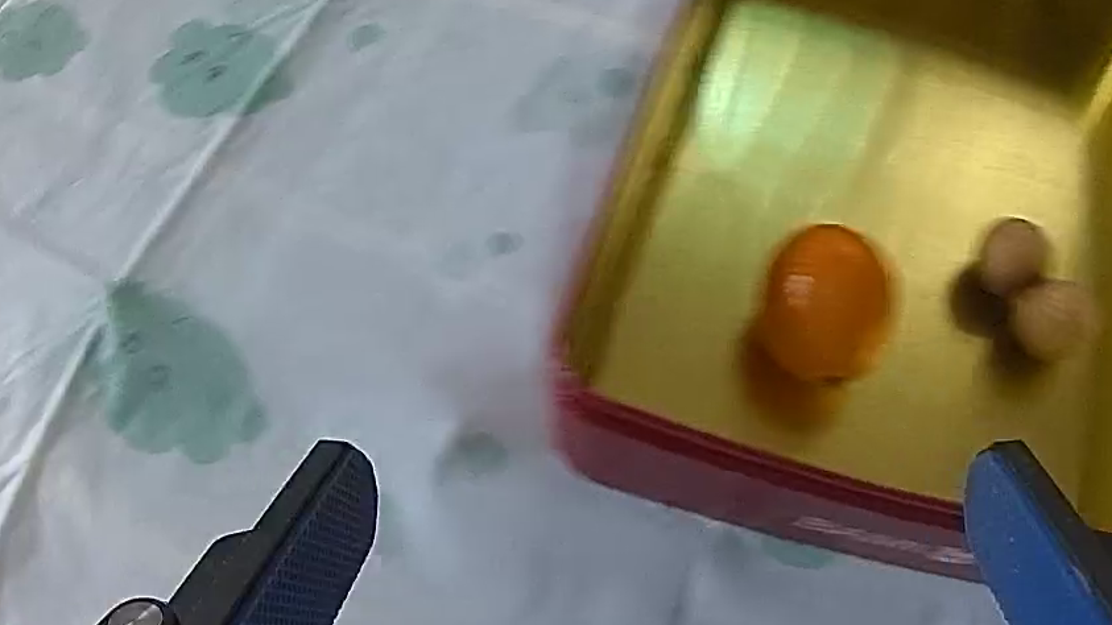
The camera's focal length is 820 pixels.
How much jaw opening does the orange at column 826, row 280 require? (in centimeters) 3.3cm
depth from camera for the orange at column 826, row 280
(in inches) 7.6in
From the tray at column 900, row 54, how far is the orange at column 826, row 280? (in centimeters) 13.2cm
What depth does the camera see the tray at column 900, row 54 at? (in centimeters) 28.9cm
